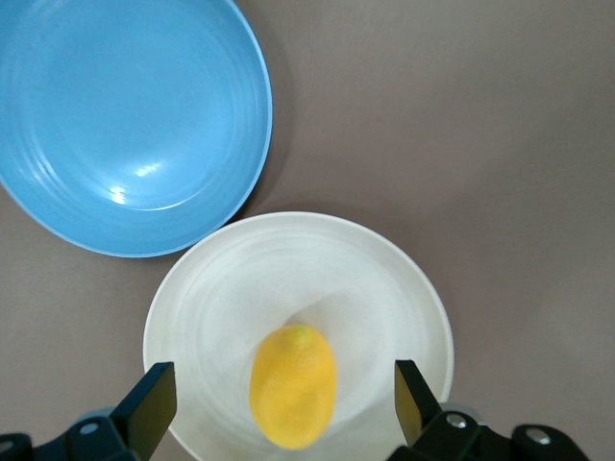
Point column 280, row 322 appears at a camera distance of 11.1 inches.
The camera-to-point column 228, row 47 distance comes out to 9.3 inches.
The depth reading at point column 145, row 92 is 9.9 inches.
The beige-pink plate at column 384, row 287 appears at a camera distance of 10.4 inches.
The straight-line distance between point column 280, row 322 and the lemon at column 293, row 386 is 2.3 inches.
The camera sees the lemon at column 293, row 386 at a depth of 9.1 inches.
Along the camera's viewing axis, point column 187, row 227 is 10.0 inches out.
